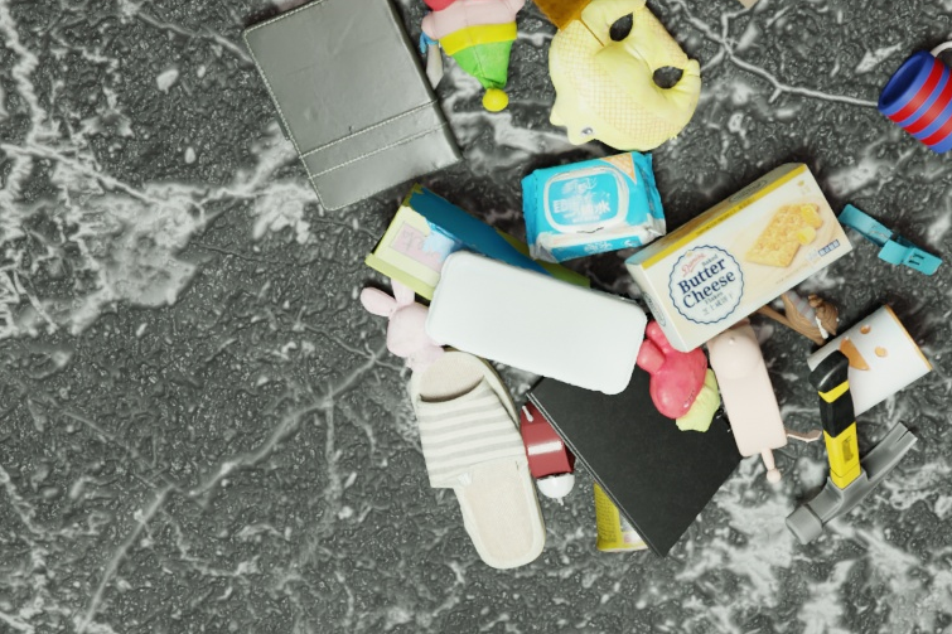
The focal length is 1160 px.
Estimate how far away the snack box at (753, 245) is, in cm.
117.8
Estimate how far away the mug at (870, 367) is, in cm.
123.0
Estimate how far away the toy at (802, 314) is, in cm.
123.9
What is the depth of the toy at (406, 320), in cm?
124.1
